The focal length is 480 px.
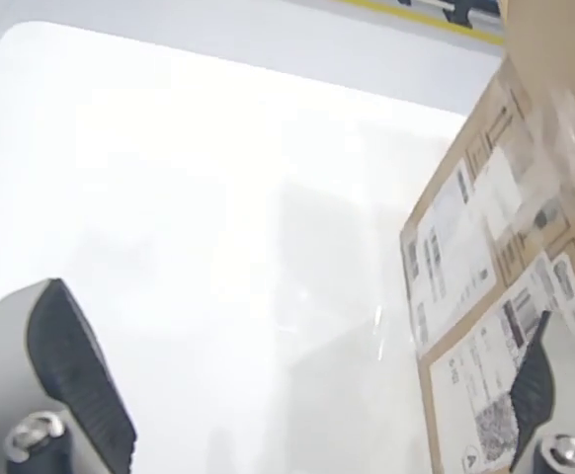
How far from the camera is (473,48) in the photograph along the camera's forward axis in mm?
2230

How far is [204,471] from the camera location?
243 millimetres

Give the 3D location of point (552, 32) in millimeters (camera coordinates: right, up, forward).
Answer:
(115, 89, 208)

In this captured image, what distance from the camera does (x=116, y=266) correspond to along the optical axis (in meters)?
0.317

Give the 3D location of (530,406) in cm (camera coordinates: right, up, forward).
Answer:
(5.6, -3.9, 10.3)

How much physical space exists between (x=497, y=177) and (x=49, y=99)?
351 millimetres

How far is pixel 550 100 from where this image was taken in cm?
22.0

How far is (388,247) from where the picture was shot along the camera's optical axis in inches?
15.14

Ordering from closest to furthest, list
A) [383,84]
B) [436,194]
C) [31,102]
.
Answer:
[436,194] < [31,102] < [383,84]

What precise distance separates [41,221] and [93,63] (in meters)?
0.189

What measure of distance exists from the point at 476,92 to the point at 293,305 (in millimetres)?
1942

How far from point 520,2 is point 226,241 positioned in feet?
0.749

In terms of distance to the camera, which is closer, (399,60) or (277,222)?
(277,222)

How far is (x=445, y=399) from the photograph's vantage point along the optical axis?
27.2 cm

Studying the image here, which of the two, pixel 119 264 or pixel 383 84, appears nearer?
pixel 119 264

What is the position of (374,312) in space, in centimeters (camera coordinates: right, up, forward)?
(6.4, -5.5, 33.9)

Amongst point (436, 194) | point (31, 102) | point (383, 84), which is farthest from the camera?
point (383, 84)

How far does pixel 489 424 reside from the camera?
0.223 meters

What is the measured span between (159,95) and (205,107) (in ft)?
0.134

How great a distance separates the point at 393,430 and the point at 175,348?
14.6cm

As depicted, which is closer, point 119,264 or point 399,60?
point 119,264

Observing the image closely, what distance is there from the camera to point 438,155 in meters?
0.482

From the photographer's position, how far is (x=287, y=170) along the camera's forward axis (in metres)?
0.416
